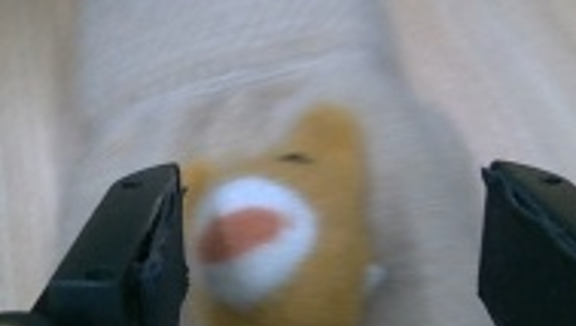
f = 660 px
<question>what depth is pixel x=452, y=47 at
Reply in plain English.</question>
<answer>The camera sees pixel x=452, y=47 at a depth of 19.2 cm.</answer>
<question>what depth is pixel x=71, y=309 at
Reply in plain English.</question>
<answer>The camera sees pixel x=71, y=309 at a depth of 6.8 cm.</answer>
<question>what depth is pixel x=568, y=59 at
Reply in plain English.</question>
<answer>The camera sees pixel x=568, y=59 at a depth of 18.9 cm.</answer>
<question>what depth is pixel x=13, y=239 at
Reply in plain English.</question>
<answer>The camera sees pixel x=13, y=239 at a depth of 17.0 cm.</answer>
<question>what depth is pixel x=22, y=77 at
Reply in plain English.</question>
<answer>The camera sees pixel x=22, y=77 at a depth of 19.2 cm.</answer>
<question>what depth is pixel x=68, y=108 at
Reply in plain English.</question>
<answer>The camera sees pixel x=68, y=108 at a depth of 18.7 cm.</answer>
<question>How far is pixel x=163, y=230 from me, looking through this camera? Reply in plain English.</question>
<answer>Pixel x=163, y=230 appears at a camera distance of 8.5 cm.</answer>
